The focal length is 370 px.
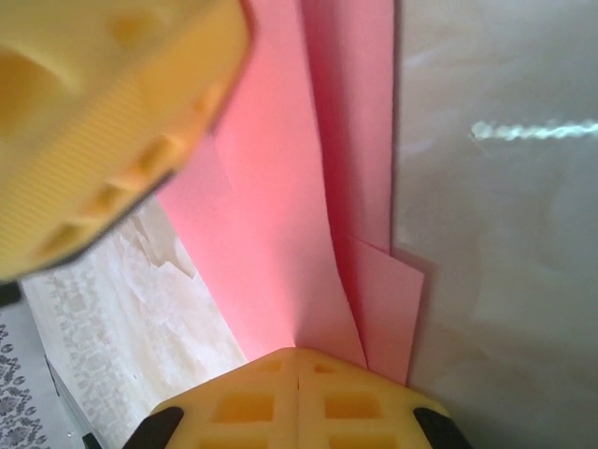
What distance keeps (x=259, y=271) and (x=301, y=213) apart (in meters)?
0.02

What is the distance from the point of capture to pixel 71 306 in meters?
0.29

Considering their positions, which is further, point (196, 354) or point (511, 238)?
point (196, 354)

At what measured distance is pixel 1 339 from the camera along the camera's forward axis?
52.2 centimetres

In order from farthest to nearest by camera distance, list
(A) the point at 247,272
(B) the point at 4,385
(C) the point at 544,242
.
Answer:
(B) the point at 4,385
(A) the point at 247,272
(C) the point at 544,242

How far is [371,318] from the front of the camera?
7.3cm

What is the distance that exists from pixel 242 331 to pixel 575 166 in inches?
3.51

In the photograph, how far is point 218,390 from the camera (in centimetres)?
7.0

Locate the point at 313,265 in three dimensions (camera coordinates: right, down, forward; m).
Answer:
(0.003, 0.008, 0.077)

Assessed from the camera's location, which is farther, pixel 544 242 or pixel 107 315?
pixel 107 315

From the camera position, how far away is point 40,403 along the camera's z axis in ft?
1.87

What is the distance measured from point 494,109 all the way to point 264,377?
6.2 cm

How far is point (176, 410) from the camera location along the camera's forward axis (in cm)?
6.2

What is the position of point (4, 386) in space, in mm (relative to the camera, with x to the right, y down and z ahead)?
(-434, 232, 535)

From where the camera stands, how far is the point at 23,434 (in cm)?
56.2

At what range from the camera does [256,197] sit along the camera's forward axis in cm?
8.3

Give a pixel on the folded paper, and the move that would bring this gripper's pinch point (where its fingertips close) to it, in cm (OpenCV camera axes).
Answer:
(280, 187), offset (-0.4, -4.4, -1.7)
